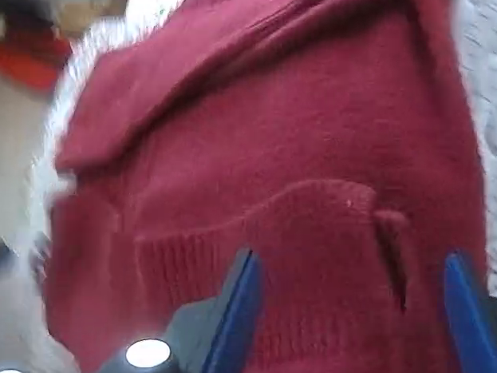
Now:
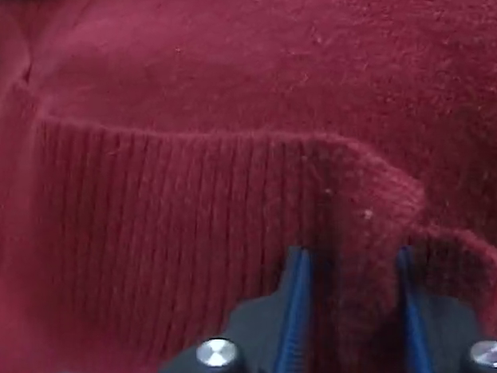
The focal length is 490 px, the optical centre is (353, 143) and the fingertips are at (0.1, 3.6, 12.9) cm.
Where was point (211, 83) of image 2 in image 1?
[239, 185]
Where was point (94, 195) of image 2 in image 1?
[187, 284]
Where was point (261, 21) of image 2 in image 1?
[256, 136]
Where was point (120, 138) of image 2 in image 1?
[193, 240]
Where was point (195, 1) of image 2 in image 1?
[216, 137]
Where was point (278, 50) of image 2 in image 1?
[269, 150]
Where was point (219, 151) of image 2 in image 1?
[249, 222]
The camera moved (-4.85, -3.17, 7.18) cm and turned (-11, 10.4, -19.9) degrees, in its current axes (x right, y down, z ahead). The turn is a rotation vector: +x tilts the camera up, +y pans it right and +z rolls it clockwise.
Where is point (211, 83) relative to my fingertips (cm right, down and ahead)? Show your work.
In image 1: (239, 185)
Lens distortion: small
With the camera's turn undone = (239, 185) rotated by (11, -10.4, 19.9) degrees = (148, 31)
Disparity in x = 148 - 211 = -63 px
Pixels from centre = 148 - 353 = -205 px
Depth = (focal length · move right - pixels from centre · move ahead) / disparity = (490 · (-4.85) - (-205) · 7.18) / (-63) = (-2376.5 - (-1471.9)) / (-63) = -904.6 / (-63) = 14.4 cm
Right of the camera = (x - centre x) · depth / focal length = (211 - 353) · 14.4 / 490 = -4.2 cm
Down from the camera = (y - centre y) · depth / focal length = (83 - 143) · 14.4 / 490 = -1.8 cm
Offset = (right, down, depth) - fingertips = (-4.2, -1.8, 14.4) - (0.1, 3.6, 12.9) = (-4.3, -5.4, 1.5) cm
Between the fingers? no
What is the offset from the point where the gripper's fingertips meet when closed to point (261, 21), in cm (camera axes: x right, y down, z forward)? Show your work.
In image 1: (256, 136)
Lens distortion: small
With the camera's turn undone = (256, 136) rotated by (11, -10.4, 19.9) degrees = (182, -13)
Disparity in x = 182 - 261 = -79 px
Pixels from centre = 182 - 353 = -171 px
Depth = (focal length · move right - pixels from centre · move ahead) / disparity = (490 · (-4.85) - (-171) · 7.18) / (-79) = (-2376.5 - (-1227.78)) / (-79) = -1148.72 / (-79) = 14.5 cm
Right of the camera ≈ -2.8 cm
Down from the camera ≈ -3.8 cm
Offset = (right, down, depth) - fingertips = (-2.8, -3.8, 14.5) - (0.1, 3.6, 12.9) = (-2.9, -7.4, 1.6) cm
Between the fingers? no
